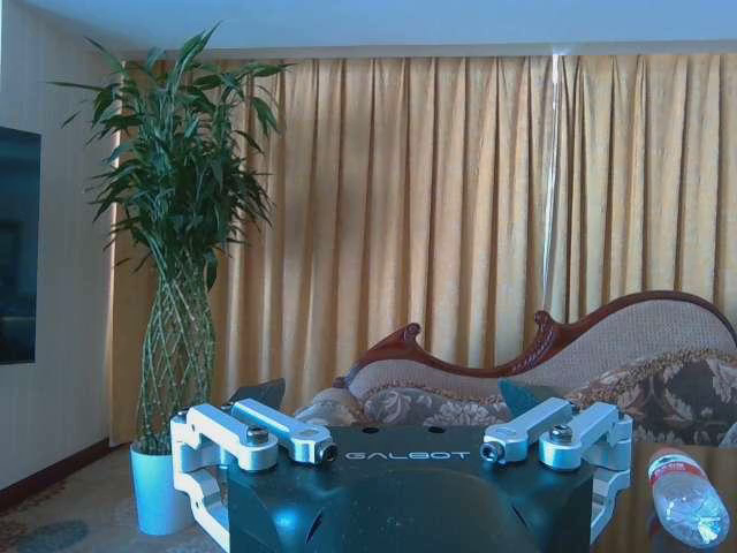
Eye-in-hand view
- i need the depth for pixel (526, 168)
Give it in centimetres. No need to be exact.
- About 249 cm from the camera.
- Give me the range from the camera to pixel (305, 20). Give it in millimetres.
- Depth: 2112 mm.
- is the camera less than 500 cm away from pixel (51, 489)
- yes
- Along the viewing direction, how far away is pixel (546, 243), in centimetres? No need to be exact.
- Looks like 248 cm.
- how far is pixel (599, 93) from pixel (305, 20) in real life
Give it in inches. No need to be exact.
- Best guess: 64 in.
